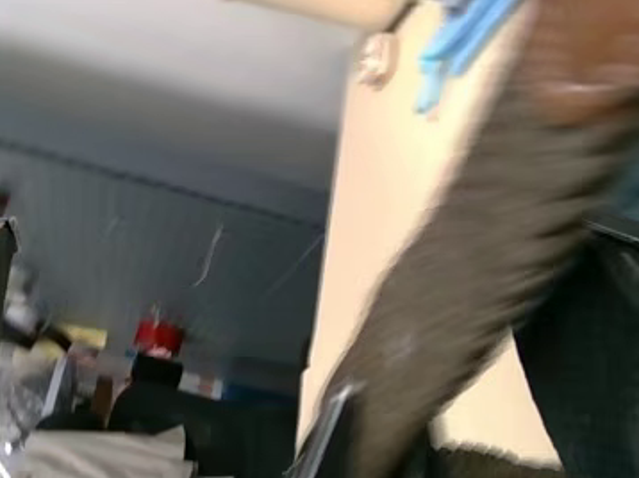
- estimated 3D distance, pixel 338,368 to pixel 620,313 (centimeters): 3.1
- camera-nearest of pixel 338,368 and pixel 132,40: pixel 338,368
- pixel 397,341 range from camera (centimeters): 7.8
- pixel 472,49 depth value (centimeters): 50.9
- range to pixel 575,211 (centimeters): 7.1
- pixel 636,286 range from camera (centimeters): 7.3
